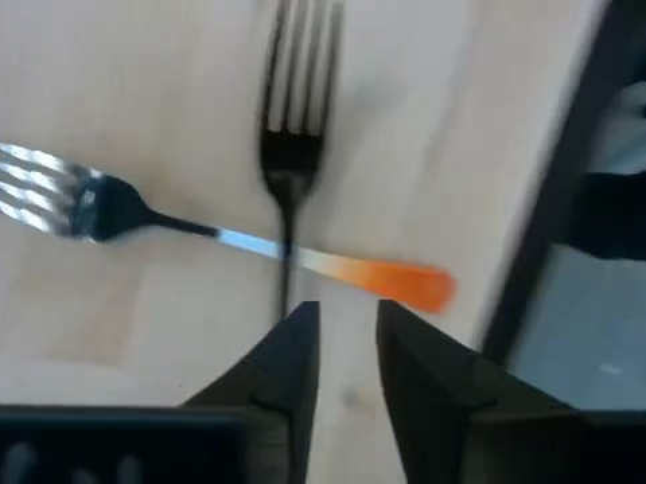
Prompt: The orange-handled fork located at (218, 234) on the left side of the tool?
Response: Yes.

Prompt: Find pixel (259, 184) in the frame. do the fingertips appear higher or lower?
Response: Lower.

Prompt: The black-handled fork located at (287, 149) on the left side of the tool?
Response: Yes.

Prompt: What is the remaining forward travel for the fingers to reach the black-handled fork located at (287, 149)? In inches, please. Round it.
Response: 2

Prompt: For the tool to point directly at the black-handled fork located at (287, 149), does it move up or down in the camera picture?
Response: up

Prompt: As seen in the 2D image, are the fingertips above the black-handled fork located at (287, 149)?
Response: No.

